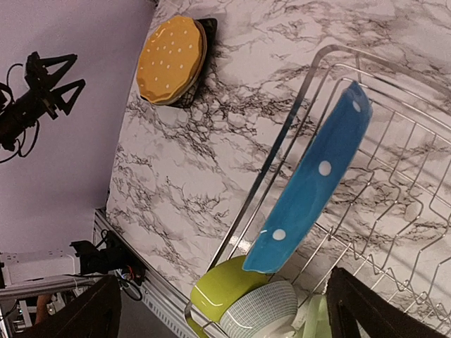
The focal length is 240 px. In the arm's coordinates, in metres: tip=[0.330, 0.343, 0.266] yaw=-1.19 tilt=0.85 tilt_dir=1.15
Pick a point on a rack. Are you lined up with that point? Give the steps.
Rack: at (381, 228)
Spot straight below the gripper: (285, 255)
Error right in the image ≈ 0.058 m
Error up in the image ≈ -0.011 m (measured in the arm's xy plane; from this camera angle, the point appears above the landing spot)
Image right, in the arm's axes = (cos(yaw), sin(yaw)) = (cos(-1.19), sin(-1.19)) = (0.372, -0.928)
Image up, in the arm's axes = (-sin(yaw), cos(yaw)) = (0.928, 0.372)
Move = error right · image right + error up · image up = 0.058 · (0.372, -0.928) + (-0.011) · (0.928, 0.372) = (0.011, -0.058) m
New position = tip + move = (0.330, 0.343) + (0.011, -0.058) = (0.341, 0.285) m
Distance to move = √(0.011² + (-0.058)²) = 0.059 m
Lined up (within 0.02 m)? 0.059 ≥ 0.02, so no
